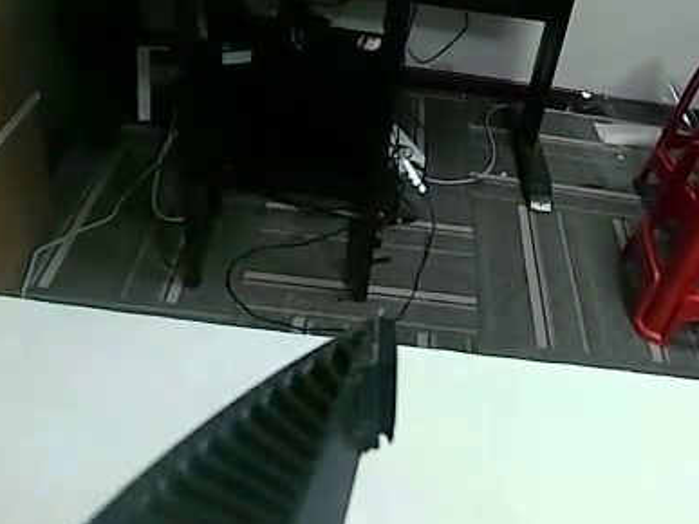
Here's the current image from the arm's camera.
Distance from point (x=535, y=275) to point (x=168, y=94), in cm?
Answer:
103.7
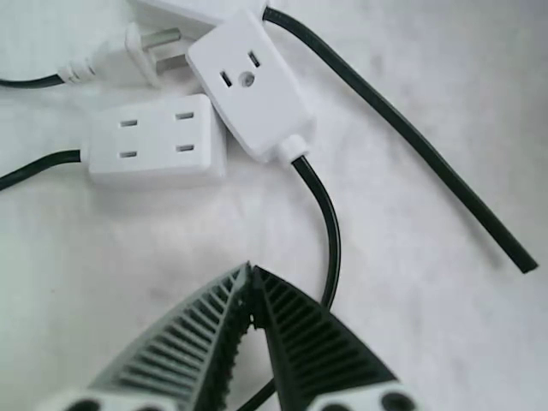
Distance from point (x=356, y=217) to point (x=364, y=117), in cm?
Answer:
3.9
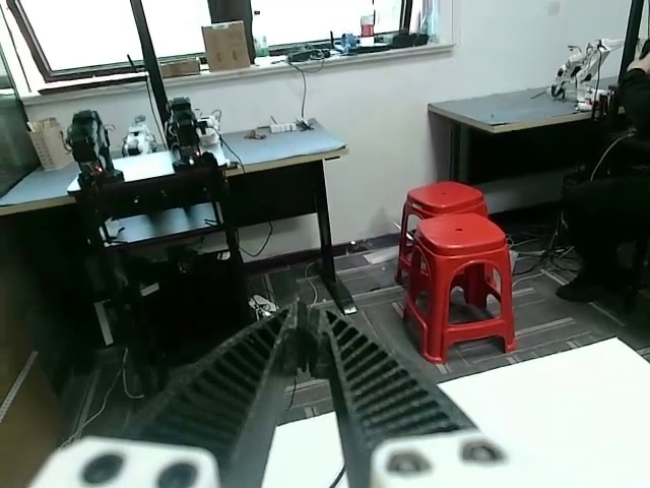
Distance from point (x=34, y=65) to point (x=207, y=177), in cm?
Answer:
127.3
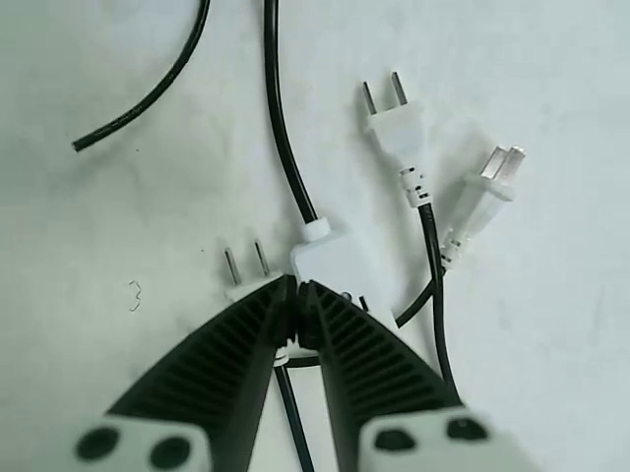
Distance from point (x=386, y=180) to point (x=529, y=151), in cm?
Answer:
6.2
